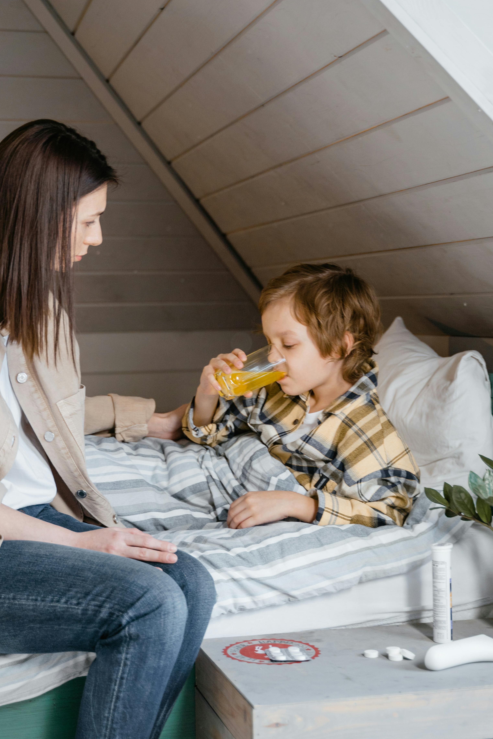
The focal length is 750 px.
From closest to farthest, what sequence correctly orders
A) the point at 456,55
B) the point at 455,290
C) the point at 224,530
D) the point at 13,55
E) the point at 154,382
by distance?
the point at 456,55 < the point at 224,530 < the point at 455,290 < the point at 13,55 < the point at 154,382

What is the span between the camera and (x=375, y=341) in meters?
1.67

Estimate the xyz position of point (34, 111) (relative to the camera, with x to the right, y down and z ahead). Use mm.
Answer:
(-660, -802, 2284)

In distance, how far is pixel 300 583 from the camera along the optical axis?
4.14ft

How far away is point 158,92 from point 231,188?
0.35m

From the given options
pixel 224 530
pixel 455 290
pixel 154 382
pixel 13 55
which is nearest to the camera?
pixel 224 530

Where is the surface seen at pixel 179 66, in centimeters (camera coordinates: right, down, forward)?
(-16, -73, 177)

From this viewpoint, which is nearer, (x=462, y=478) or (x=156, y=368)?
(x=462, y=478)

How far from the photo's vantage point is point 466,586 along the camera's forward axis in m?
1.36

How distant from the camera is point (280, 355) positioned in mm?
1546

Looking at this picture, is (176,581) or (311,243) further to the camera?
(311,243)

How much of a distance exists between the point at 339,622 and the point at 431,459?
53 centimetres

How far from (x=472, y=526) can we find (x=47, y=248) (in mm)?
926

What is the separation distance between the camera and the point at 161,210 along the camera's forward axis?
253cm

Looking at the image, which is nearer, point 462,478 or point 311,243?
point 462,478

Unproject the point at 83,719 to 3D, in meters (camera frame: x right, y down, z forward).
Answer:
(-0.22, 0.47, 1.03)

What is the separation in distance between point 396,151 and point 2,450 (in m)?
0.92

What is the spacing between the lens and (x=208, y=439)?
1721 millimetres

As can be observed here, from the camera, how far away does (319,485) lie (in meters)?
1.55

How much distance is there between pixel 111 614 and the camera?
1014 millimetres

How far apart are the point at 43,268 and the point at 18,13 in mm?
1421

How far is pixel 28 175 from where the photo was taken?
3.72 feet

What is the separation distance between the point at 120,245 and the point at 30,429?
4.46 feet
